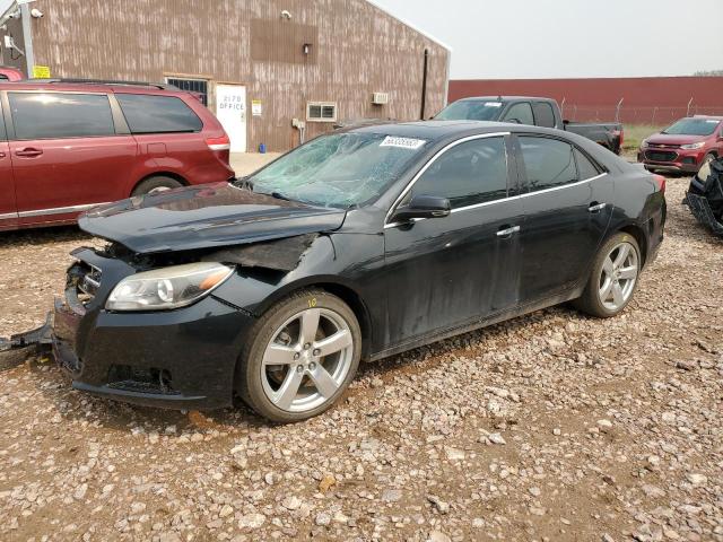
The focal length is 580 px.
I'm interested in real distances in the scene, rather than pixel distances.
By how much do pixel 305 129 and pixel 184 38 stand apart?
4864mm

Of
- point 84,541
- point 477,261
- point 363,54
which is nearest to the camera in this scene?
point 84,541

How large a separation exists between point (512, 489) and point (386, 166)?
196 cm

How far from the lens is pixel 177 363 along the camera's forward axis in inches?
107

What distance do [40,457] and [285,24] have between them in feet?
62.1

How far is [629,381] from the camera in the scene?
3.74m

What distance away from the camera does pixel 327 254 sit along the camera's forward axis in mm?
3002

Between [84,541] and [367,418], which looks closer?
[84,541]

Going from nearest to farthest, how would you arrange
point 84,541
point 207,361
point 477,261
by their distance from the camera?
point 84,541 → point 207,361 → point 477,261

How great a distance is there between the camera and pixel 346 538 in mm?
2326

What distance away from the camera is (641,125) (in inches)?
1385

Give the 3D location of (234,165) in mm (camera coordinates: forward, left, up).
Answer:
(16125, 3543, 2944)

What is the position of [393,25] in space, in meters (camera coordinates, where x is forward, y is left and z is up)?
(20.97, -1.17, 8.91)

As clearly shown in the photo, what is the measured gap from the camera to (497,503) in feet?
8.38

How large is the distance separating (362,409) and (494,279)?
1222mm

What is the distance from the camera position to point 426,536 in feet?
7.69

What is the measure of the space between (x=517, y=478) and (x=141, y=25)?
58.5 ft

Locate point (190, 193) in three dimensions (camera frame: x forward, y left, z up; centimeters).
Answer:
(379, 112, 51)

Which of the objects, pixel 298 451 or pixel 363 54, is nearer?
pixel 298 451

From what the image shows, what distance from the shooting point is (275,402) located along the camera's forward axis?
297cm

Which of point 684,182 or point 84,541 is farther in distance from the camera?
point 684,182

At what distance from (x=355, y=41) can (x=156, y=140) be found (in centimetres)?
1543

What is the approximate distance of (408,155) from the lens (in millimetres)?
3574
